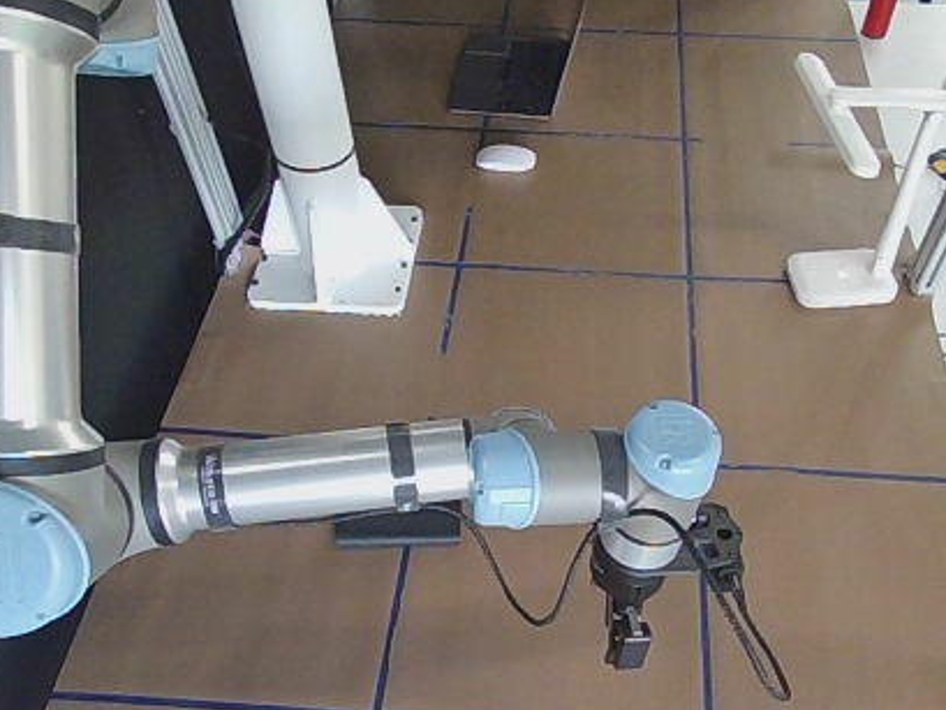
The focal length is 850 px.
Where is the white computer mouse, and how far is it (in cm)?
(505, 158), 162.8 cm
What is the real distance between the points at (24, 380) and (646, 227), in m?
1.177
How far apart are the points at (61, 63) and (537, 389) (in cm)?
82.7
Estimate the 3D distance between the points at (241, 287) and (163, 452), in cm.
79.4
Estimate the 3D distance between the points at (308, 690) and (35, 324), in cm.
59.4
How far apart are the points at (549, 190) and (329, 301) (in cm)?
48.6
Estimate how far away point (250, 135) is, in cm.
128.3
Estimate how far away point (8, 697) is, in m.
1.114
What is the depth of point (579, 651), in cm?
107.1
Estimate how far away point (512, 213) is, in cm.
156.8
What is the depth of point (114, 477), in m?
0.690
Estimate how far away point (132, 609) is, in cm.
110.7
